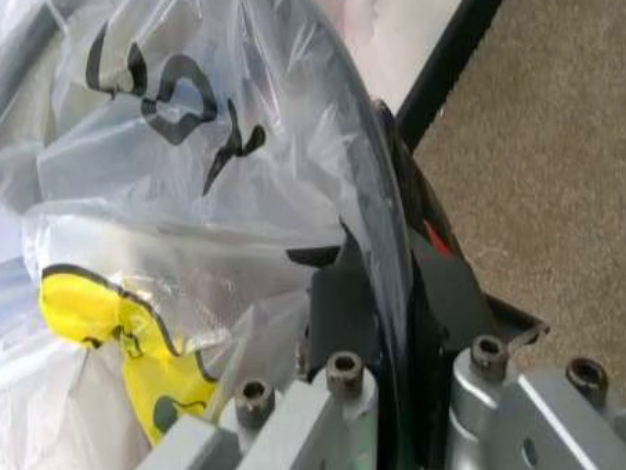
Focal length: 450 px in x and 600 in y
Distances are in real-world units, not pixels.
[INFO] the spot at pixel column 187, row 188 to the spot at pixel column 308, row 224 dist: 0.043 m
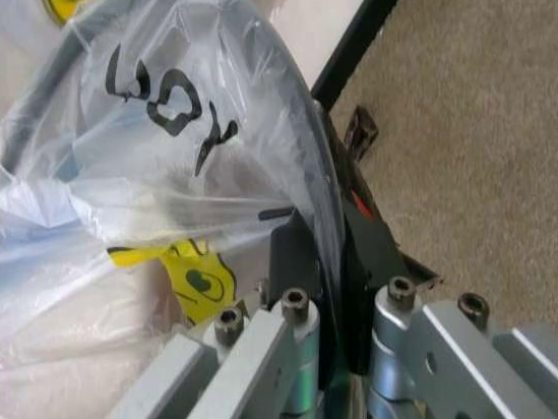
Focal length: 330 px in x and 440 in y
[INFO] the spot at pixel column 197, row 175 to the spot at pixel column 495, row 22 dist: 0.403 m
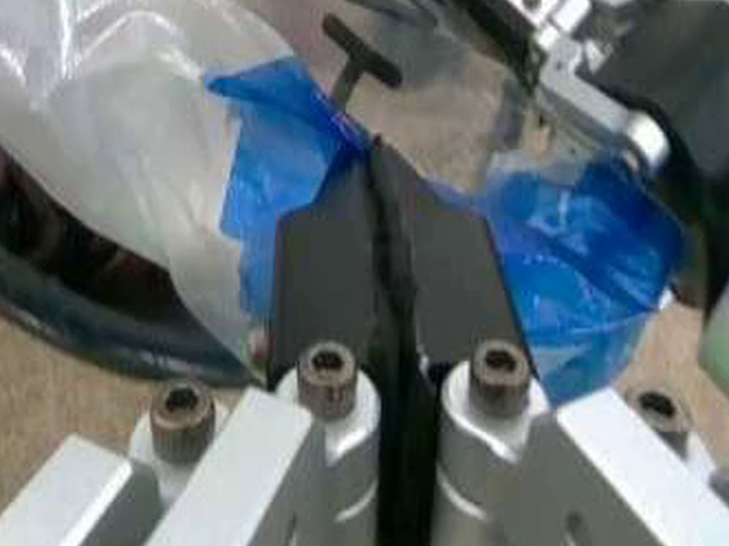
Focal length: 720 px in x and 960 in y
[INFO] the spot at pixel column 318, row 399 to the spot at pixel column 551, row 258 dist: 0.094 m
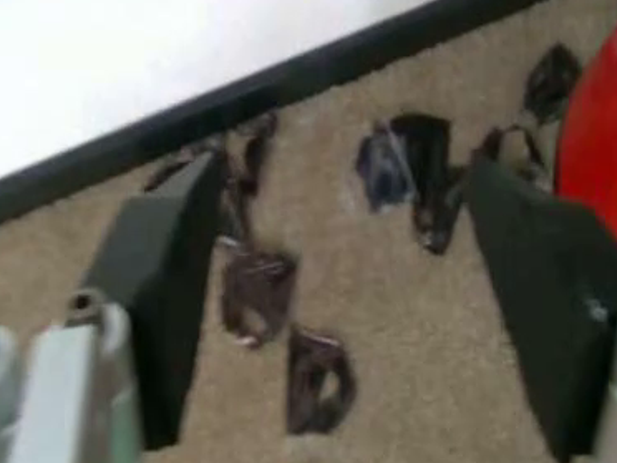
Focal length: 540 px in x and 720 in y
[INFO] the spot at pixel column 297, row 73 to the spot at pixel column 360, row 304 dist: 0.165 m
